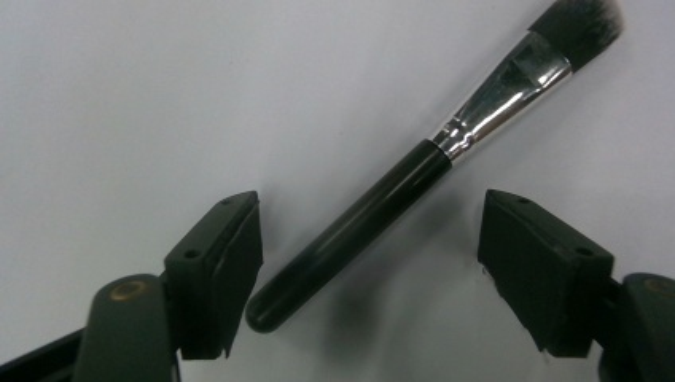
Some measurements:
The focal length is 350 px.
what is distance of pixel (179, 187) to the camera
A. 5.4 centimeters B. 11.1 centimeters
B
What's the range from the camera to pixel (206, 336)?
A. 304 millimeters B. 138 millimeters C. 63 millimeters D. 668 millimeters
C
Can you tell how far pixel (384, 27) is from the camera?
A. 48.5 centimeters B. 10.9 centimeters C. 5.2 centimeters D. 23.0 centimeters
B
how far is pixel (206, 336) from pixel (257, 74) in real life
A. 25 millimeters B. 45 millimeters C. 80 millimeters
C
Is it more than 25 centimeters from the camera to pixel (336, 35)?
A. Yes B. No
B
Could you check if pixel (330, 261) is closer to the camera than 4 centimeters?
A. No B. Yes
A
